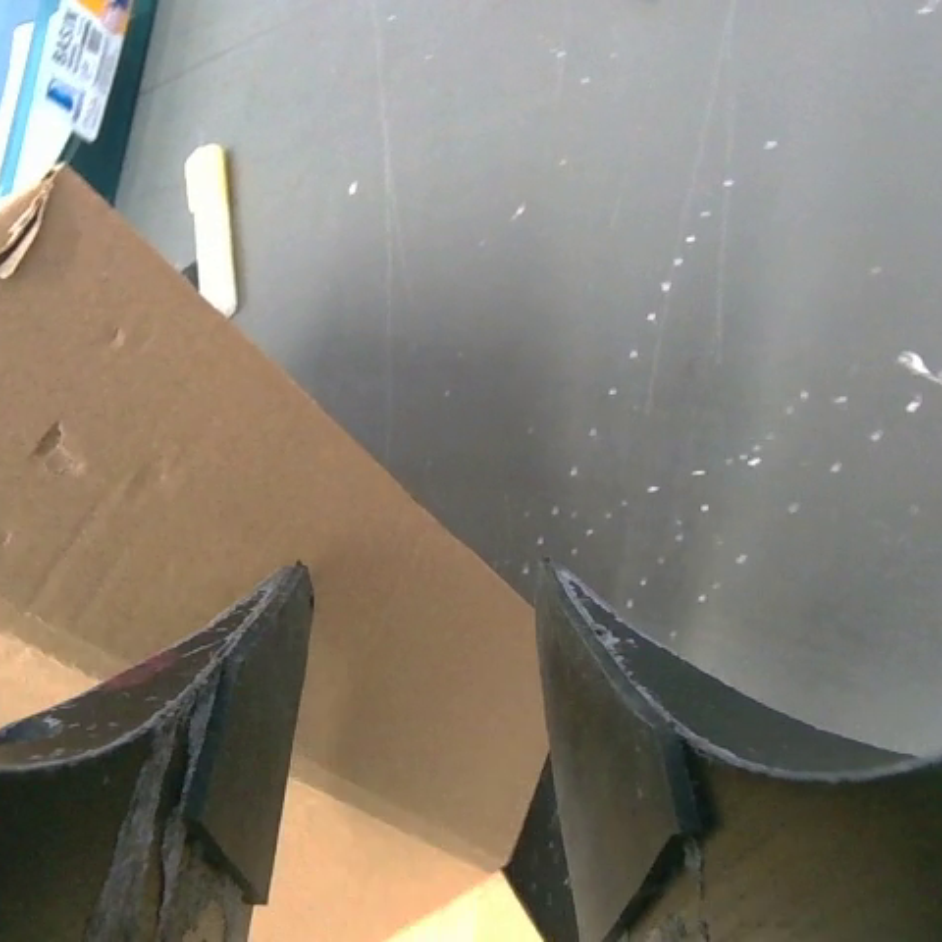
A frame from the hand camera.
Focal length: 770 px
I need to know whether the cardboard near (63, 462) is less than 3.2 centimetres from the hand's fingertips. no
